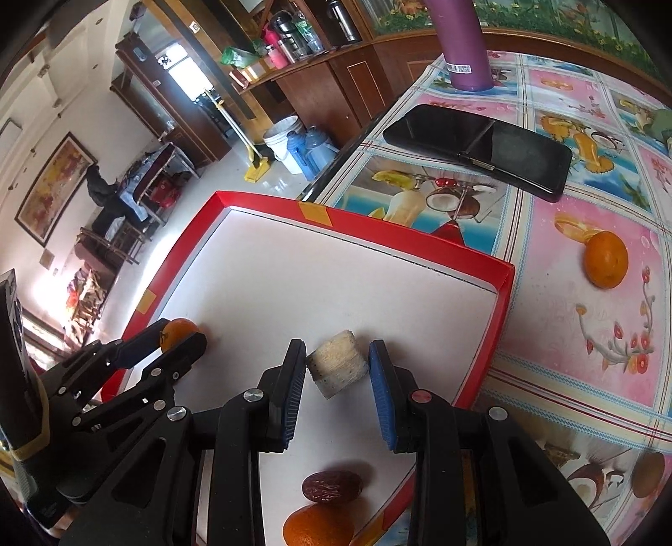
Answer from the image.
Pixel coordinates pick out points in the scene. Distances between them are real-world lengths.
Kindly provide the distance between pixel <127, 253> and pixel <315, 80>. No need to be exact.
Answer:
319 centimetres
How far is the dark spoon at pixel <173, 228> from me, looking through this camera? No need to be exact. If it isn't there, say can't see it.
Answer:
can't see it
